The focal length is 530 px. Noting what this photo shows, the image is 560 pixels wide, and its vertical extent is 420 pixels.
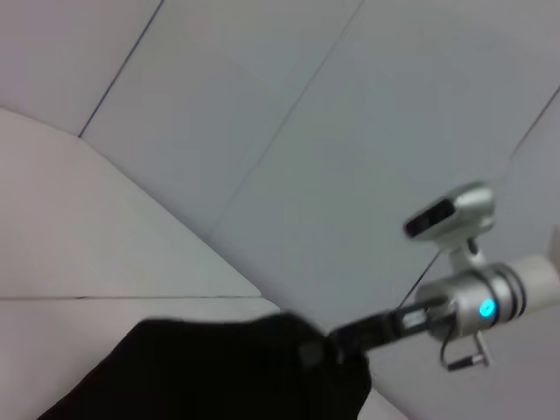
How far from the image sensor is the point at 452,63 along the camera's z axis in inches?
33.99

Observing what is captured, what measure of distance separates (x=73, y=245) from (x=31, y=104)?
0.496 meters

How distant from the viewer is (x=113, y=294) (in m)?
0.591

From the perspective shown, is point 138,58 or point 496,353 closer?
point 496,353

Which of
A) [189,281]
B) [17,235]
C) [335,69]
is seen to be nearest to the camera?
[17,235]

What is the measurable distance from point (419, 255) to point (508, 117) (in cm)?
25.3

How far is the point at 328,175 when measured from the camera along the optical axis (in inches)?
36.77

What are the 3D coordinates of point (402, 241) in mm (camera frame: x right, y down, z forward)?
(212, 46, 876)

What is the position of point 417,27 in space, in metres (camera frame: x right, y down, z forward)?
(0.238, -0.307, 0.887)

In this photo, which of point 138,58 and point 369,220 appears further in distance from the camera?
point 138,58

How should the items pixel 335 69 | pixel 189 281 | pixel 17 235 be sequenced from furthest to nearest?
pixel 335 69, pixel 189 281, pixel 17 235

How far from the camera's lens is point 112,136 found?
3.669ft

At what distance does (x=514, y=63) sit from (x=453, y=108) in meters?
0.108

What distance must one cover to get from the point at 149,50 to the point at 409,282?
688 millimetres

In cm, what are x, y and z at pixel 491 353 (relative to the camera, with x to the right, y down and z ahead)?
(32.8, 21.2, 81.2)

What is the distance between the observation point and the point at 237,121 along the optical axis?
3.311 ft

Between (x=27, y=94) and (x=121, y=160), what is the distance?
209 millimetres

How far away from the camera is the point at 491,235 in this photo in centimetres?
82.6

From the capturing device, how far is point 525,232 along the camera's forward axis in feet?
2.652

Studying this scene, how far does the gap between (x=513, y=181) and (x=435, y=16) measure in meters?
0.297

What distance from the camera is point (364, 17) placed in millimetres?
923

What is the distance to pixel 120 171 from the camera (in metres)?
1.104

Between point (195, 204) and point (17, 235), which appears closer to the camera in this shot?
point (17, 235)
